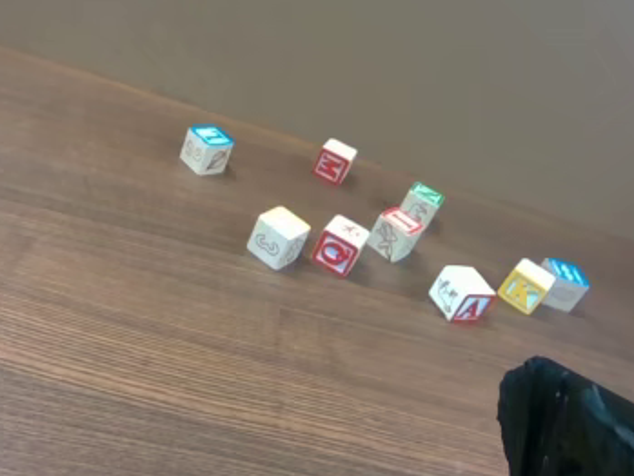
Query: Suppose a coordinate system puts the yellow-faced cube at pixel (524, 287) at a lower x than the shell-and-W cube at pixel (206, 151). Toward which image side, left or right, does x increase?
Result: Left
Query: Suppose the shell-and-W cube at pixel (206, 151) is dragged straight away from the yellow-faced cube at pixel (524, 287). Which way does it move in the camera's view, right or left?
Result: Left
